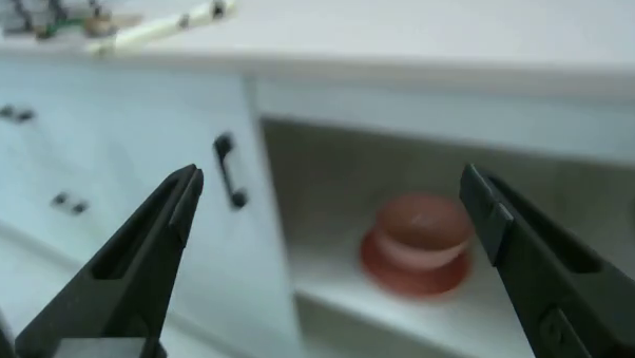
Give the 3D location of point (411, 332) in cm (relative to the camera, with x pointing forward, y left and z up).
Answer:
(45.2, -12.5, -20.3)

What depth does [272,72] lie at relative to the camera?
0.290 meters

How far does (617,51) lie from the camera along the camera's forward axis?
213mm

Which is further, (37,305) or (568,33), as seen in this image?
(37,305)

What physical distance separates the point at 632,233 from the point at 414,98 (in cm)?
23.8

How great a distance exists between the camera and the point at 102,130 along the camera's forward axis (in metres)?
0.505

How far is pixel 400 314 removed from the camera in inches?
18.46

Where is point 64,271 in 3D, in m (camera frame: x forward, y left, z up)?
(1.136, 0.856, -0.316)

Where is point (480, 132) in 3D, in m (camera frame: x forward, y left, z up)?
(0.238, -0.112, 0.031)

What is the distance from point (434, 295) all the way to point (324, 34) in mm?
364

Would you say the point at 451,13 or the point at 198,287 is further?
the point at 198,287

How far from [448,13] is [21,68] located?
634 mm

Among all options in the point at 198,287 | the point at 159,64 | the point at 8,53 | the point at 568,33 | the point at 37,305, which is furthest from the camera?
the point at 37,305

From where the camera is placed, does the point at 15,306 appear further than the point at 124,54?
Yes

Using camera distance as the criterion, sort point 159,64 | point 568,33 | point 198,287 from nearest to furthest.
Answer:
1. point 568,33
2. point 159,64
3. point 198,287

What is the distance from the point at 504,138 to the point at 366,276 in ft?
1.127

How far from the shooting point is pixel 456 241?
19.66 inches

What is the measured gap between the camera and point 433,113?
0.247 m

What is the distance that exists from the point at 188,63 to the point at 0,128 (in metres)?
0.733

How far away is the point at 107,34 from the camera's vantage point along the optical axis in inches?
18.93

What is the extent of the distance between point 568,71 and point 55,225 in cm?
122.1

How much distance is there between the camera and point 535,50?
23.0 centimetres

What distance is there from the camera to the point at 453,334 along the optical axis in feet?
1.441
